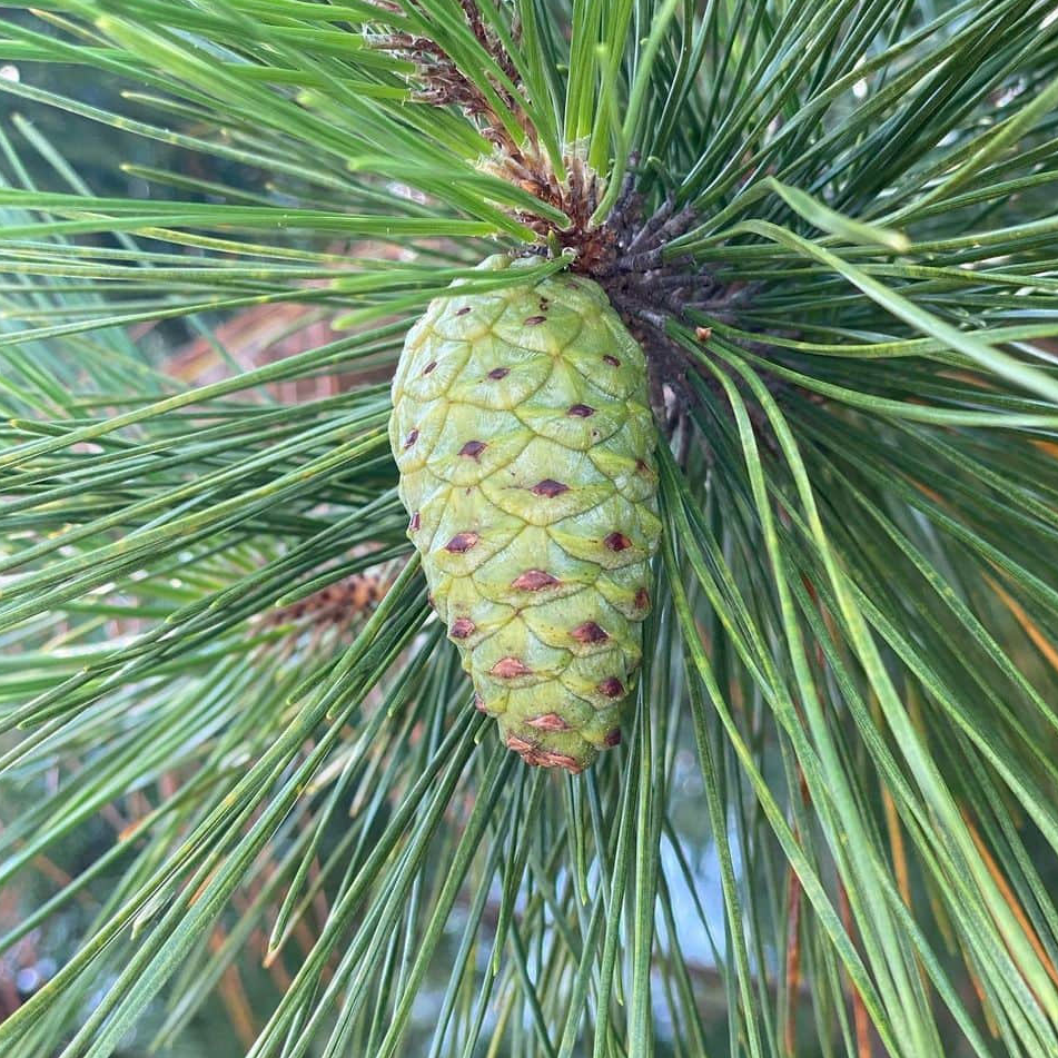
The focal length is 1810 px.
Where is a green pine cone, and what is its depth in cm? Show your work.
Position in the image: (531, 504)
Edges: (504, 256), (572, 770)
Size in the image = sqrt((572 - 504)**2 + (770 - 256)**2) = 518 px
True size ~ 8.3 cm
Depth = focal length * true size / size in the image = 1810 * 8.3 / 518 = 29.0 cm
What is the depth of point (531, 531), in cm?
28.6
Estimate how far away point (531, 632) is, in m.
0.289
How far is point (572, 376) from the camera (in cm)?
28.7
